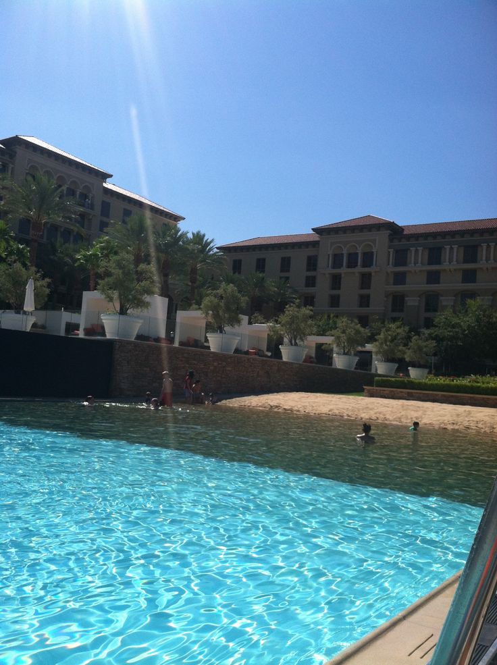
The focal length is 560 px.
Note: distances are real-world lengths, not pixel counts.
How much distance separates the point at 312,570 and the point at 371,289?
59.0 m

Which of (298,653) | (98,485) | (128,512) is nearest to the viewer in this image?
(298,653)

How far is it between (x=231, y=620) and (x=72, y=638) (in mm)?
1252

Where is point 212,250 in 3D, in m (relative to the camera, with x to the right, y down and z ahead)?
(-3.15, -7.18, 48.59)

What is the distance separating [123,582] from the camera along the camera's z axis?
199 inches

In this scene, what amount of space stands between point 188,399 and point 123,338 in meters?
3.87

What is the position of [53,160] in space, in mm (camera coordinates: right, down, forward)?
(-19478, -17217, 55781)

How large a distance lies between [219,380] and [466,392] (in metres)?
12.2

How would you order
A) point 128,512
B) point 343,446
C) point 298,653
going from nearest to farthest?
point 298,653
point 128,512
point 343,446

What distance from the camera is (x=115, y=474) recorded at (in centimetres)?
912

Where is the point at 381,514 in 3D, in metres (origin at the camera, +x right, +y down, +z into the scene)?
(1.88, 2.57, 7.86)

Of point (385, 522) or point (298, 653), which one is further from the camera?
point (385, 522)

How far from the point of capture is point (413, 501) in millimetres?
8695

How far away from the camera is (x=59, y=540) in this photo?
5945 mm

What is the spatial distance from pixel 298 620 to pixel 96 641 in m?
1.62

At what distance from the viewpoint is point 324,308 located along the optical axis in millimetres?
64812

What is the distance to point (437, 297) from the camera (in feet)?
196

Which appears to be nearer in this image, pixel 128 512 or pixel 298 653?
pixel 298 653

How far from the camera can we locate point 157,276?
36500 millimetres

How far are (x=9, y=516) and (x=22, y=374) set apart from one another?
14630mm

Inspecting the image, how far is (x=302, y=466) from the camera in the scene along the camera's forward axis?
10953mm

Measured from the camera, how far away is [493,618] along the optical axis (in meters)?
2.36

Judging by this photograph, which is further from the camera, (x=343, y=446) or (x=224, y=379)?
(x=224, y=379)
